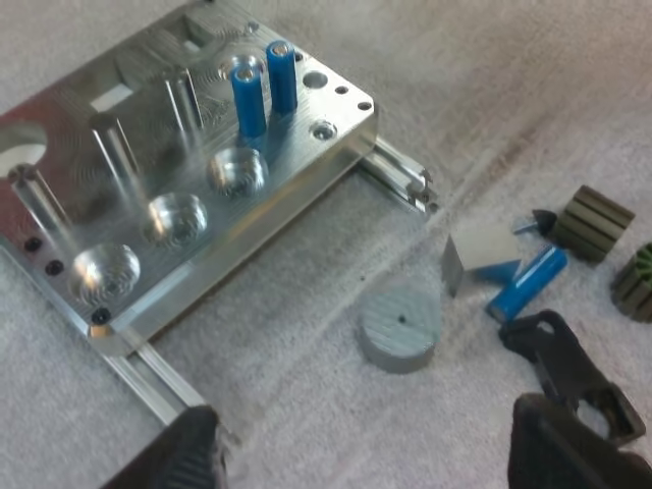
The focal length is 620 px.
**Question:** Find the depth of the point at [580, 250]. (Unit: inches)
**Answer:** 17.1

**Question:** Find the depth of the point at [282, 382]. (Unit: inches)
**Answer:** 15.4

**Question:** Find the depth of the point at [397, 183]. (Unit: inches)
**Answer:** 17.7

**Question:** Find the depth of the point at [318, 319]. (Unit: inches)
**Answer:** 16.3

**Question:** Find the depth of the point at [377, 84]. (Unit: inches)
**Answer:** 20.8

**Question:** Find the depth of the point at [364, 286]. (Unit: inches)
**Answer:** 16.9

